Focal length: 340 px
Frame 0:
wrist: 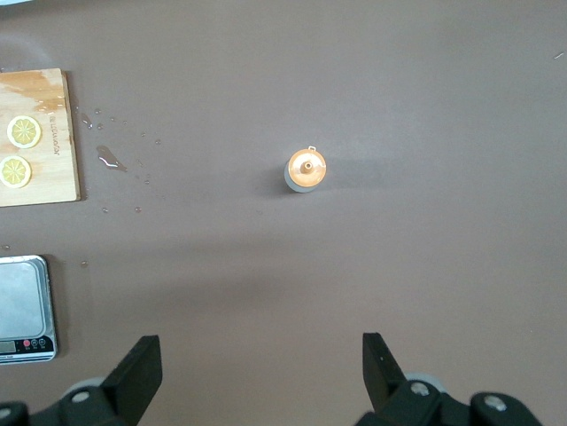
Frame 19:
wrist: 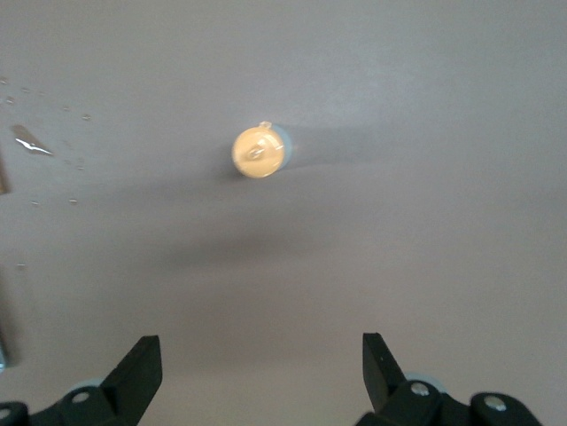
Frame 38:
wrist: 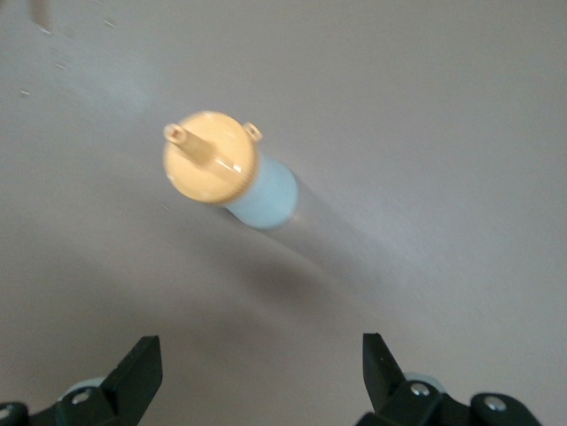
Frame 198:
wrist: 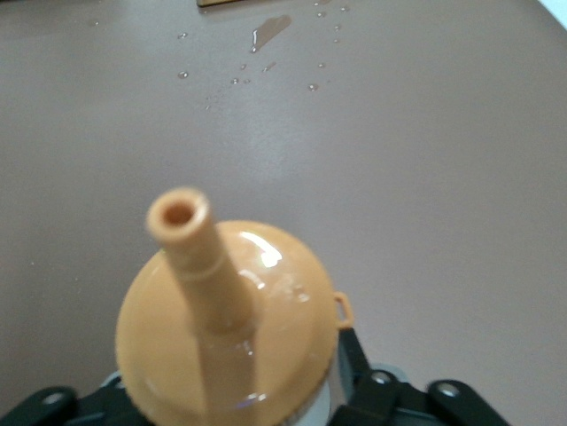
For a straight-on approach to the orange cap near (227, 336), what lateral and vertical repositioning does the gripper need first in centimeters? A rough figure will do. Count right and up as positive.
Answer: (-1, 3)
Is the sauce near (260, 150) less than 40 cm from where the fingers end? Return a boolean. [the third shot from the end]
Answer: true
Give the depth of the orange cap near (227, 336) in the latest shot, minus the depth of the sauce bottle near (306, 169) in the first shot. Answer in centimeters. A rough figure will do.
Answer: -38
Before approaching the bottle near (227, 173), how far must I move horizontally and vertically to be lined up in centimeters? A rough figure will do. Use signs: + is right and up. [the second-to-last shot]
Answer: (-2, 8)
